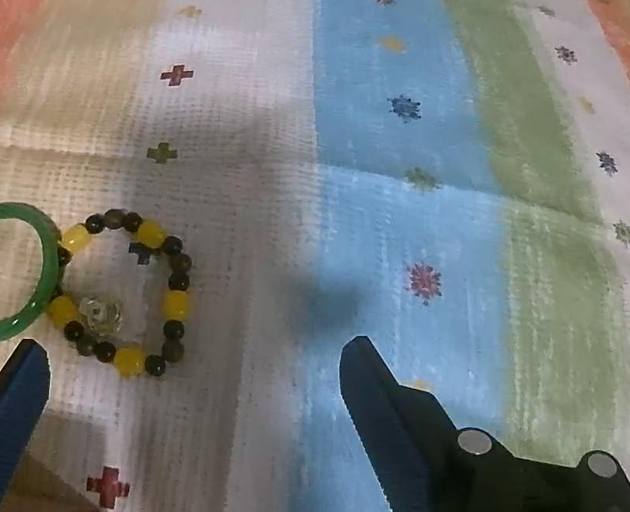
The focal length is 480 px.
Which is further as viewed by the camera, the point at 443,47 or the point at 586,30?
the point at 586,30

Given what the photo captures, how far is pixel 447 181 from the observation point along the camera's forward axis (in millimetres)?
270

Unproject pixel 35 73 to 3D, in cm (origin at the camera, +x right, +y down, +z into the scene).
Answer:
(-16.6, -11.2, 24.0)

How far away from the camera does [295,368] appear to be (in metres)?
0.212

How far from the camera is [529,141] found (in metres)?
0.305

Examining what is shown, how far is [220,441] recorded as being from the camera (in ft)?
0.631

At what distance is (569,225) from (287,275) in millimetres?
195

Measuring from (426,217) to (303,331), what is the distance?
0.094m

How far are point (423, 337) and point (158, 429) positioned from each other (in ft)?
0.430

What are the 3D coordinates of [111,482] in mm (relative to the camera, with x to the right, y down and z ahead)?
(-82, 100, 177)

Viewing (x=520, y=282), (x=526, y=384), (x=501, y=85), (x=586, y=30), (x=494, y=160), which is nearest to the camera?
(x=526, y=384)

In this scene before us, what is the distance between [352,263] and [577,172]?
20.0 centimetres

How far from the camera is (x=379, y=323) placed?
0.749 ft

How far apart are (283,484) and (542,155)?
10.33 inches

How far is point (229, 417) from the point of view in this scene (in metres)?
0.197

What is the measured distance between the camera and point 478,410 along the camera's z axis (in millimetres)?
226

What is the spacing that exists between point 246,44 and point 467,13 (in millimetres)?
200

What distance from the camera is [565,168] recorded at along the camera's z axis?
306 millimetres

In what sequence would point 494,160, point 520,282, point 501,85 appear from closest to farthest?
point 520,282 < point 494,160 < point 501,85

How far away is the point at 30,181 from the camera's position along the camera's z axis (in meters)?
0.215

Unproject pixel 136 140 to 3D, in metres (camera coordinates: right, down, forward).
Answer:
(-0.093, -0.062, 0.238)

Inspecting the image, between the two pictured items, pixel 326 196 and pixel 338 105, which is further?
pixel 338 105
